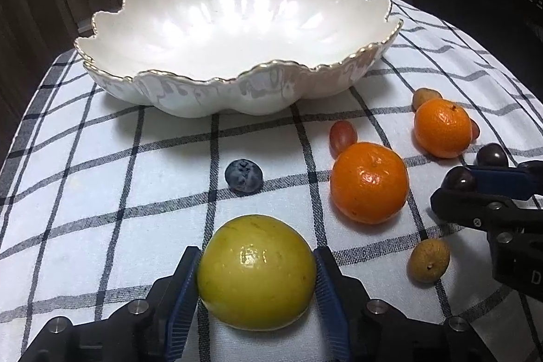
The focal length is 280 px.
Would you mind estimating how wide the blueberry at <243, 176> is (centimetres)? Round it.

I'd say 2cm.

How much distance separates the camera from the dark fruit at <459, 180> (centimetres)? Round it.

14cm.

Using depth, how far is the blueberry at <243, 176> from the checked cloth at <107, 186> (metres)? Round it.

Looks like 0.10m.

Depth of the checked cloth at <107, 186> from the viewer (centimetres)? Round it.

The depth is 18cm.

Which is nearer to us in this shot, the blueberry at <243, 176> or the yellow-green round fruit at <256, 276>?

The yellow-green round fruit is in front.

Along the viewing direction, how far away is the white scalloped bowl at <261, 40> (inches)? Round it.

The camera is 11in from the white scalloped bowl at <261, 40>.

